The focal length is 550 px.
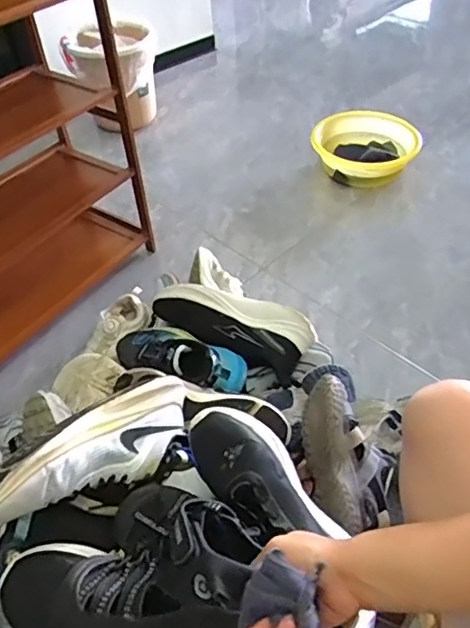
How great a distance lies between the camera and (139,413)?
72.8 centimetres

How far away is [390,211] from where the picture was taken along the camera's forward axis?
136.7 centimetres

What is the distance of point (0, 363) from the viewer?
106.5cm

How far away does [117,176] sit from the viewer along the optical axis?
3.744ft

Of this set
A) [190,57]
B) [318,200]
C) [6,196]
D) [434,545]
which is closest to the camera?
[434,545]

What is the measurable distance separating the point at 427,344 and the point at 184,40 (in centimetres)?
152.1

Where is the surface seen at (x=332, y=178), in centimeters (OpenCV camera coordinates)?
(26.1, -36.3, 142.7)

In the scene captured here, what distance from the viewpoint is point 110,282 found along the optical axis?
1.214m

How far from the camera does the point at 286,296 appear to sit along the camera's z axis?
118.5cm

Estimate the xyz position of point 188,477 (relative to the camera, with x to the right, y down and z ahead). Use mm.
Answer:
(-59, 211, 740)

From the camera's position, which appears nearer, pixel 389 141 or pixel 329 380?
pixel 329 380

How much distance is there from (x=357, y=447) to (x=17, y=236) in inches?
30.83

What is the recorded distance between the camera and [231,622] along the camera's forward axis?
1.404 feet

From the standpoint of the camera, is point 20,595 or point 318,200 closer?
point 20,595

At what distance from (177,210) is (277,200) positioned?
0.259 metres

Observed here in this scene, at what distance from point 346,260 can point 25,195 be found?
2.301ft

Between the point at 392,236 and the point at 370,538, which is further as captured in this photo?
the point at 392,236

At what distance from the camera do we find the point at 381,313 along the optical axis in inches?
44.39

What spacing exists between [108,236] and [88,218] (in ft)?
0.227

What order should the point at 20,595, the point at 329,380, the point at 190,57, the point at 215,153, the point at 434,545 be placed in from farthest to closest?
the point at 190,57 → the point at 215,153 → the point at 329,380 → the point at 20,595 → the point at 434,545

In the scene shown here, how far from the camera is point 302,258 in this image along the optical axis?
4.089 feet

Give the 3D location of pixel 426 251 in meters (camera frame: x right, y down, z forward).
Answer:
(0.450, -0.148, 1.251)

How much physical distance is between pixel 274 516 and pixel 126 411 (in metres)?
0.224
